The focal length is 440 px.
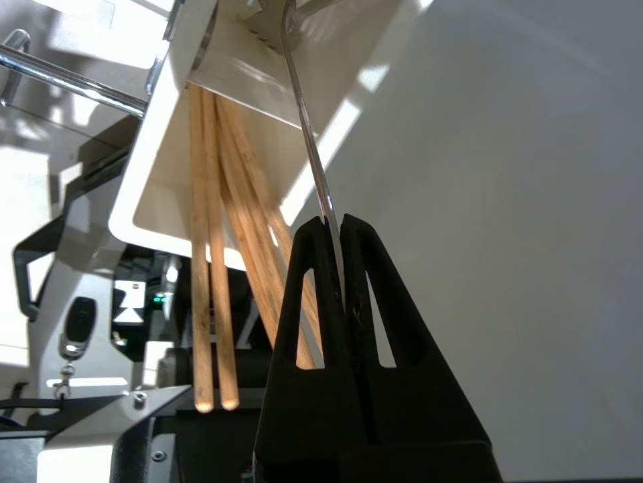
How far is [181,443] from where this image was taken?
0.341m

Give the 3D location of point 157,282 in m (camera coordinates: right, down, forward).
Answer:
(-0.252, 0.063, 0.650)

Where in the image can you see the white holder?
[245, 67]

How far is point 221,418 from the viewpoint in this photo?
0.366m

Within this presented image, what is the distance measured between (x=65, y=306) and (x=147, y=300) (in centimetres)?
12.1

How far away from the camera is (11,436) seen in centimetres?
30.1

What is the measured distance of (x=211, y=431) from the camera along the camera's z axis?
354mm

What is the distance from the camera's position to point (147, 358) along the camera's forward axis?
70.8cm

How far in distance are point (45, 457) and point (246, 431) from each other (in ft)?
0.501

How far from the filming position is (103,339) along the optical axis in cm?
65.2

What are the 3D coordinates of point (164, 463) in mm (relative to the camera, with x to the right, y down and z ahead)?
(-129, 181, 342)

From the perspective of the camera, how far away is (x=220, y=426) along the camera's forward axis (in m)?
0.358

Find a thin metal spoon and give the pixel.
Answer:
[309,135]

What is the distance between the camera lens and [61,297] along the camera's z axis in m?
0.563
